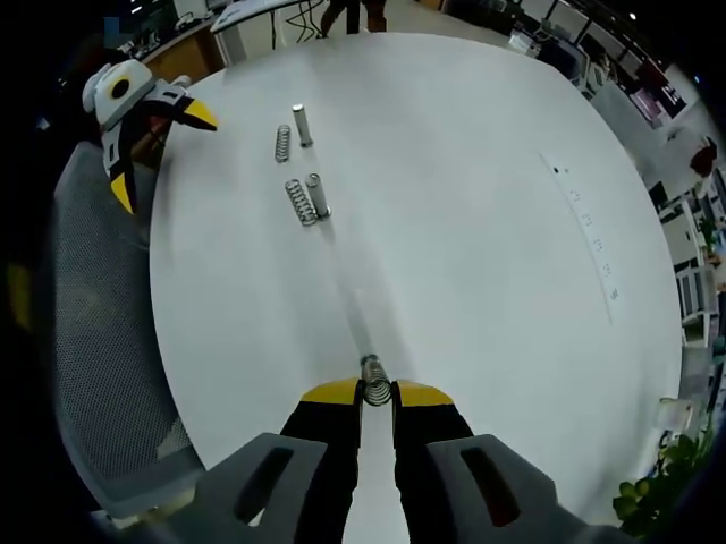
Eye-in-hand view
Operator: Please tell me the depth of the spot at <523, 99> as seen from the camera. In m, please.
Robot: 0.311 m
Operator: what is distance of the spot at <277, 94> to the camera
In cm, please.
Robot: 26.4 cm
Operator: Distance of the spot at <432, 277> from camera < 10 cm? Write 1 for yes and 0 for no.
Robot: 0
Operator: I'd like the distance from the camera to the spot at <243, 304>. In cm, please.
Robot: 19.8 cm
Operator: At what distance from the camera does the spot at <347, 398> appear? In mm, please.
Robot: 86 mm
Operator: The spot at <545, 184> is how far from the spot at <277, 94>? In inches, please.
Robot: 16.2 in
